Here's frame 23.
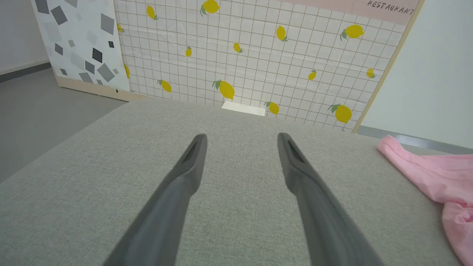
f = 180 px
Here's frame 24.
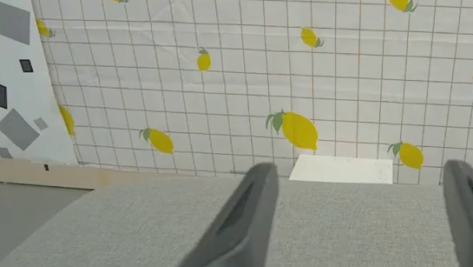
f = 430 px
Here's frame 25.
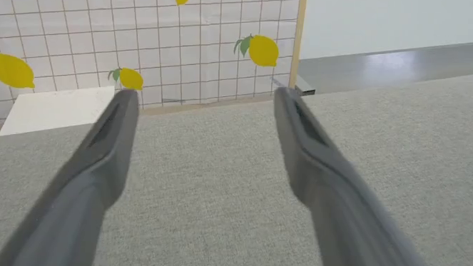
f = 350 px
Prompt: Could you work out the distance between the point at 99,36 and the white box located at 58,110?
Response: Just about 0.181 m.

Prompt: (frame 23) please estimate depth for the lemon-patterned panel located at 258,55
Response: Close to 0.803 m.

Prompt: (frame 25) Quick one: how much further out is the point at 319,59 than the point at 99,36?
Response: 0.467 m.

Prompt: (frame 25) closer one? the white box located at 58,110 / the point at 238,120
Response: Pretty sure it's the point at 238,120.

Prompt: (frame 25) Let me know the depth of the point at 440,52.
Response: Its depth is about 1.342 m.

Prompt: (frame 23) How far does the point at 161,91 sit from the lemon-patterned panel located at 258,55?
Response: Roughly 0.562 m.

